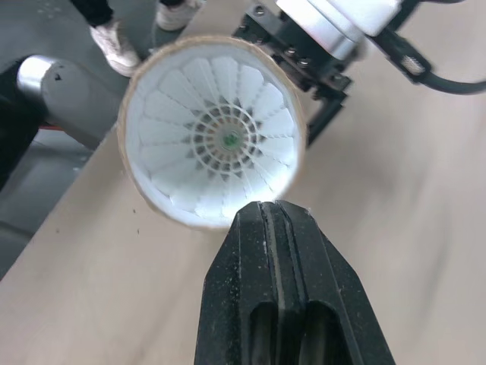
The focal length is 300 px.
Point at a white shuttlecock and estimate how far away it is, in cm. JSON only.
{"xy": [219, 141], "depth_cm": 14.2}
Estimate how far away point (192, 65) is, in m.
0.114
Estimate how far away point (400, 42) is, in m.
0.144
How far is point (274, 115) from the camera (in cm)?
12.8
